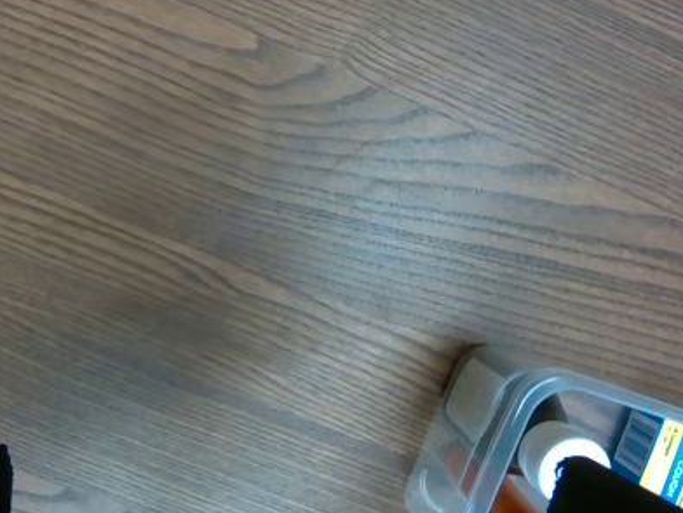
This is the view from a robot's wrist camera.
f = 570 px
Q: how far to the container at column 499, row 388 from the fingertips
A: 199 mm
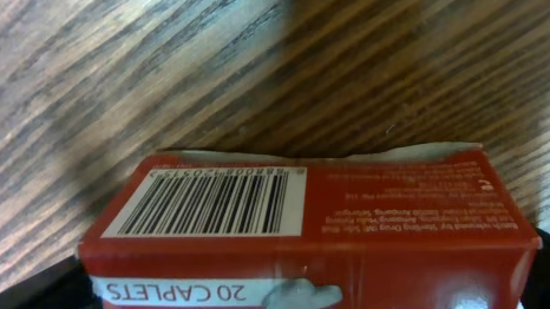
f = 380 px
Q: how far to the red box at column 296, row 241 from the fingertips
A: 39 mm
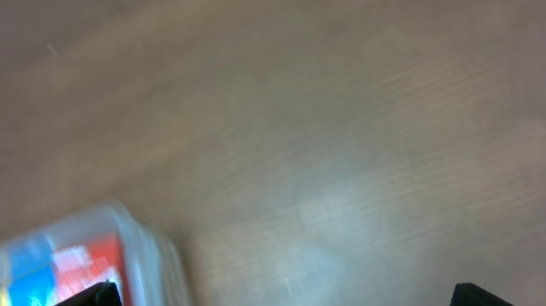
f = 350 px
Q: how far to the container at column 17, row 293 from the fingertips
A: 388 mm
